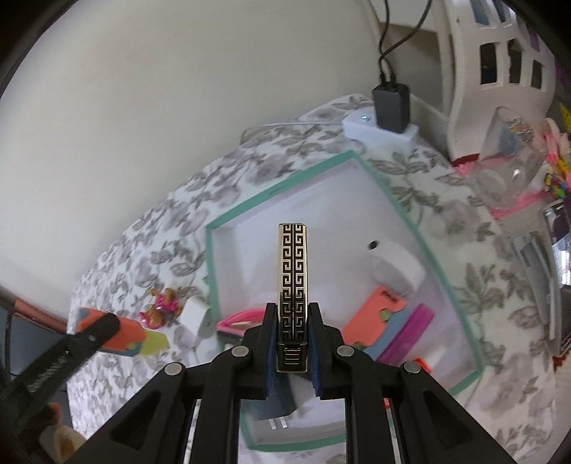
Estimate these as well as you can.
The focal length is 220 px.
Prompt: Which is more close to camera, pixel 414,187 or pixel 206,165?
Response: pixel 414,187

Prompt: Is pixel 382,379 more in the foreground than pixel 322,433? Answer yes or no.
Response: yes

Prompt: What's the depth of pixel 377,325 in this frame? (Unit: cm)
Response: 17.3

